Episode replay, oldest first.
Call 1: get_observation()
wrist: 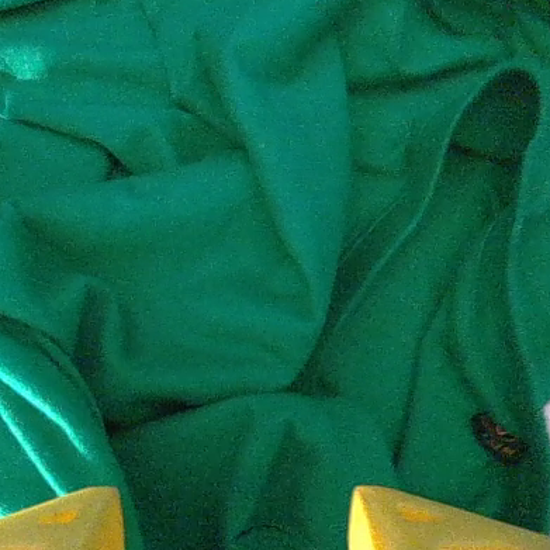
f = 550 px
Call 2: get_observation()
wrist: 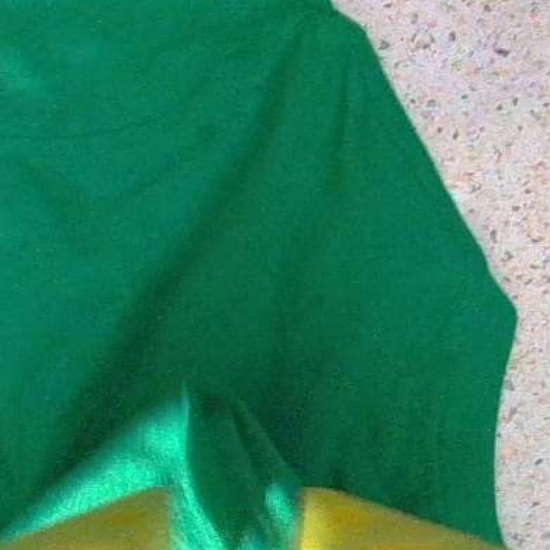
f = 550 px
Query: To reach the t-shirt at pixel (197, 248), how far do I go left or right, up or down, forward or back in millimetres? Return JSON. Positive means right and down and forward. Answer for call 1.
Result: {"right_mm": -11, "down_mm": -16, "forward_mm": 87}
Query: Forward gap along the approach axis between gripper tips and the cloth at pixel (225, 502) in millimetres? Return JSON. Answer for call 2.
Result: {"answer_mm": 68}
